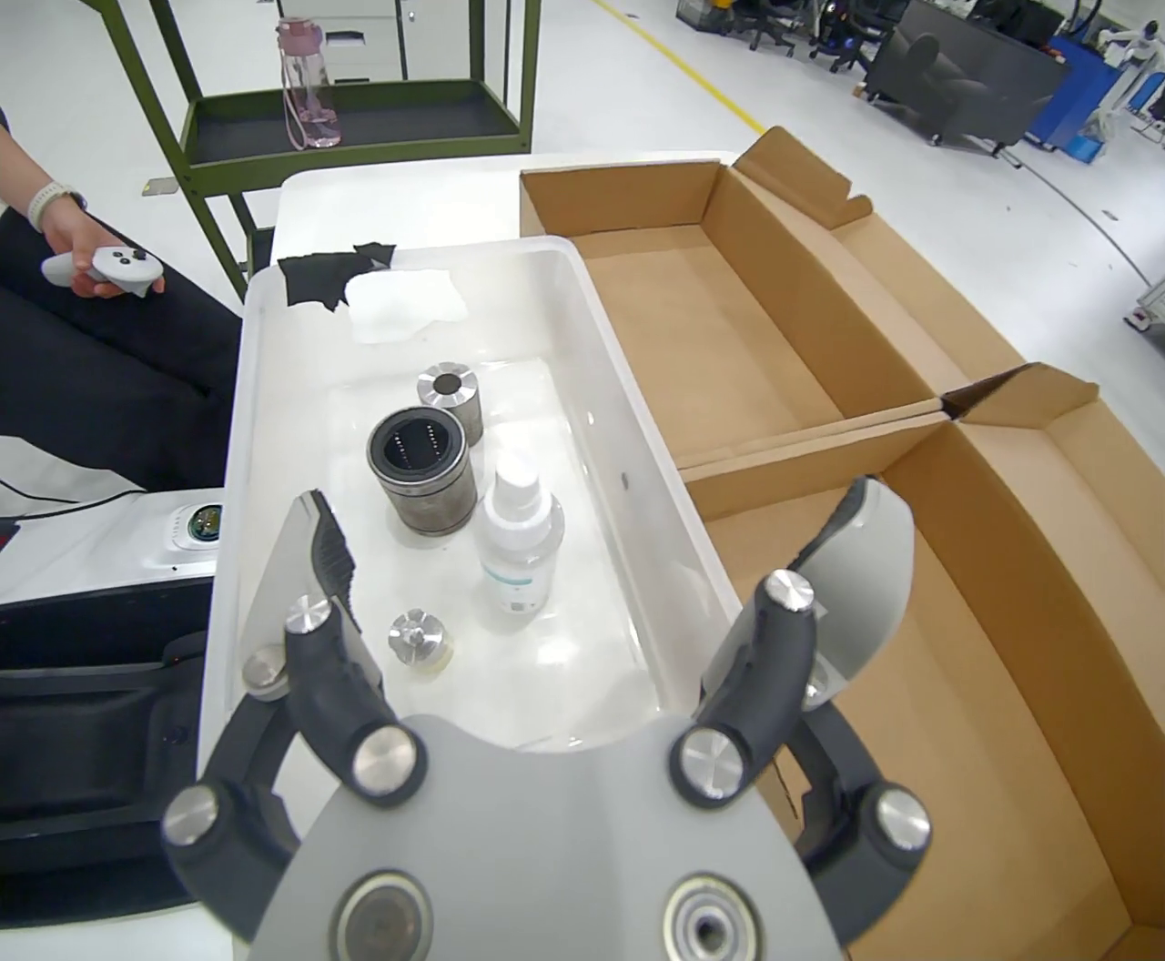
How long is the black linear bearing @ (426, 473) from one end to the other (mm)? Reply in plain English. Looks like 77 millimetres.
Not the length, the width: how wide is the black linear bearing @ (426, 473) (mm)? Reply in plain English. About 46 millimetres, judging by the image.
Say how far the green cart @ (350, 126) is from the black linear bearing @ (426, 473). Measure in mm. Reply in plain English. Around 1079 millimetres, point to point.
Can you see whether the silver cylinder @ (450, 391) or the small white spray bottle @ (517, 535) is farther from the camera? Reply in plain English. The silver cylinder is deeper.
Which is the closer of the two, the small metal cap @ (420, 636) or the green cart @ (350, 126)? Reply in plain English. The small metal cap is closer.
Check whether the small metal cap @ (420, 636) measures more than 34 millimetres from side to side. (Y/N) N
How much is the distance from the small white spray bottle @ (517, 535) to the silver cylinder @ (450, 391) (mm)? Reply in plain English. It comes to 139 millimetres.
